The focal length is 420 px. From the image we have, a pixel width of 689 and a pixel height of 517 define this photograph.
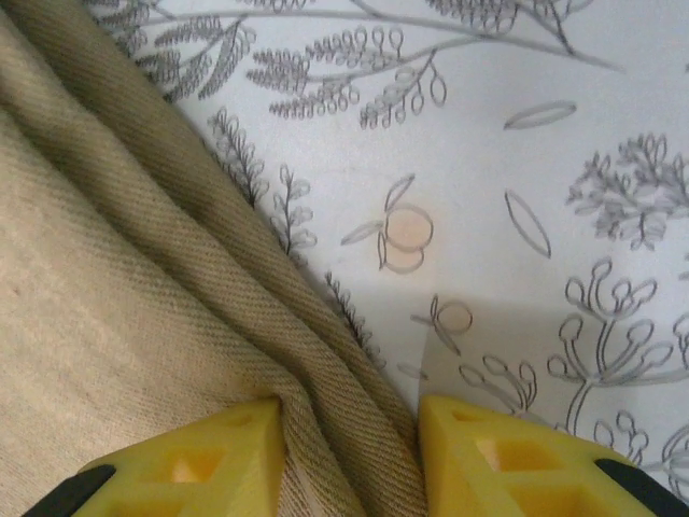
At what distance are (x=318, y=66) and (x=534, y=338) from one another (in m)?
0.066

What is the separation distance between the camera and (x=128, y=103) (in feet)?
0.282

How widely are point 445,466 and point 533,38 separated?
2.89 inches

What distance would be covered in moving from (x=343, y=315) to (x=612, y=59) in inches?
2.60

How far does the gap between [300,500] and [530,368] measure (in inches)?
2.24

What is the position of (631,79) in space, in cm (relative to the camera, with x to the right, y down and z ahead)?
(4.4, -2.8, 6.5)

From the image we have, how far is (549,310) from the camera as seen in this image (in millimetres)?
79

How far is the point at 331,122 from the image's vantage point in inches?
3.15

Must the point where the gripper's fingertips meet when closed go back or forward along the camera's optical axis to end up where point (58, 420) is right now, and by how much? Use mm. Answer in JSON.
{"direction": "forward", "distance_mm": 19}

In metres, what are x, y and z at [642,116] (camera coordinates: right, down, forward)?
(0.047, -0.022, 0.066)

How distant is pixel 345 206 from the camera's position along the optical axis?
8.4cm

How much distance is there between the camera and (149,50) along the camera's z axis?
86 millimetres

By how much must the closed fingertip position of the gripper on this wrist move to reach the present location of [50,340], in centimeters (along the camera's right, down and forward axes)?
(-7.4, -1.5, 0.8)

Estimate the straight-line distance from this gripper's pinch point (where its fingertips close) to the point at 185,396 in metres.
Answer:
0.039

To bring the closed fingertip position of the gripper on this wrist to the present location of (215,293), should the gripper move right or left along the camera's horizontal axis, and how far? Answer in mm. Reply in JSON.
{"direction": "left", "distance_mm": 29}

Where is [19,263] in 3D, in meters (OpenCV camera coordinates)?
(-0.073, 0.001, 0.092)

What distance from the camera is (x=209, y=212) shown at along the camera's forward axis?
8.8cm

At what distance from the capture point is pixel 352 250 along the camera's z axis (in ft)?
0.283

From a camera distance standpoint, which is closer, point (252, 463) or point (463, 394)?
point (252, 463)

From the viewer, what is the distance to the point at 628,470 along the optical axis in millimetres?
60

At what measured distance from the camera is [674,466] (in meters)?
0.081

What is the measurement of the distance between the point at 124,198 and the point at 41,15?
0.133 feet

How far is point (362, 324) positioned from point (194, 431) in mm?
38
